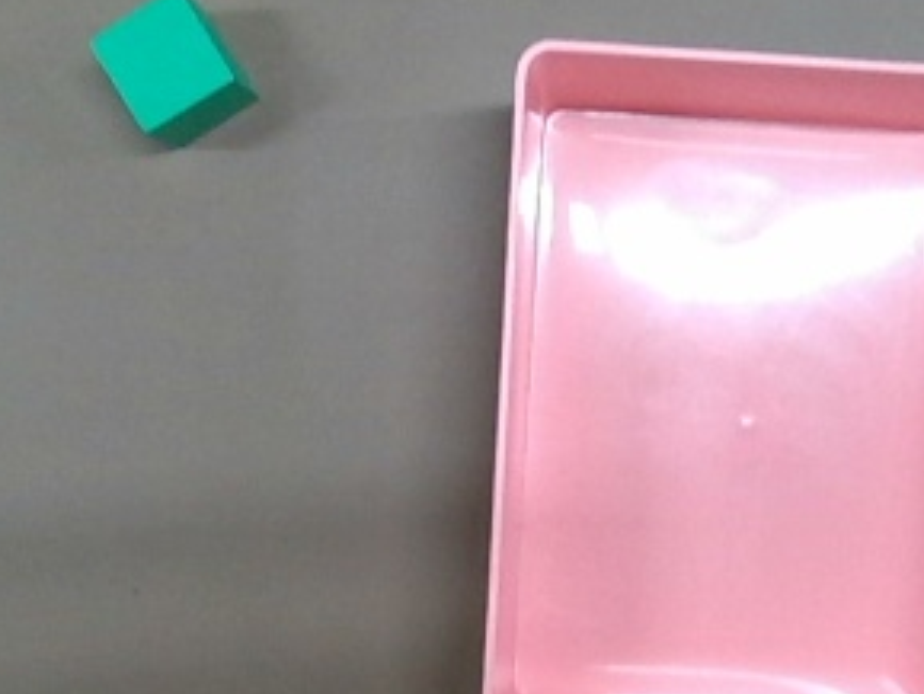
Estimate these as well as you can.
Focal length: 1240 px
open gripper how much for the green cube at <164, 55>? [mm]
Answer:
51 mm.
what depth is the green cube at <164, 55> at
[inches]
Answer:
21.8 in.
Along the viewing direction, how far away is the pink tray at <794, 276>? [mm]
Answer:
615 mm.
